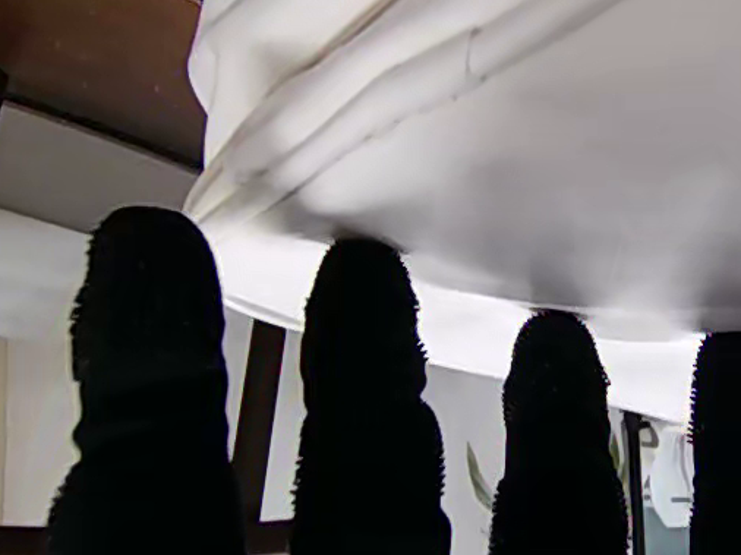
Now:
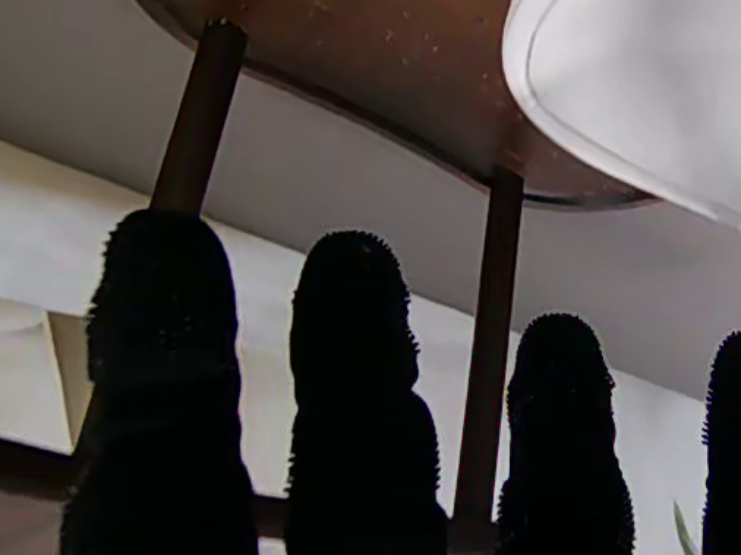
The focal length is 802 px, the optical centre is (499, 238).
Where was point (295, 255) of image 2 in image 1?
[75, 238]
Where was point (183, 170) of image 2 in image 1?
out of view
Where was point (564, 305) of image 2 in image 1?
hidden
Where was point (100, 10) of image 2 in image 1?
out of view
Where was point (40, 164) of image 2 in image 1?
out of view
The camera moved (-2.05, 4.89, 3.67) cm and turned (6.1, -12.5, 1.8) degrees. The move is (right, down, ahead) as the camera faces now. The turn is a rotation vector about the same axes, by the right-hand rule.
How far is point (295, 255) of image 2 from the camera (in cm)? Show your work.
Match in image 1: (75, 238)
Lens distortion: small
Corrected for the turn = (75, 238) rotated by (-6.1, 12.5, -1.8) degrees = (278, 330)
Disparity in y = 330 - 255 = 75 px
Pixels from centre = 330 - 238 = 92 px
Depth = (focal length × move down - pixels from centre × move ahead) / disparity = (802 × 4.89 - 92 × 3.67) / 75 = (3921.78 - 337.64) / 75 = 3584.14 / 75 = 47.8 cm
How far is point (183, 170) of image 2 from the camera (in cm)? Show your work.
Match in image 1: out of view, so can't triangulate
Depth ≈ 24.6 cm
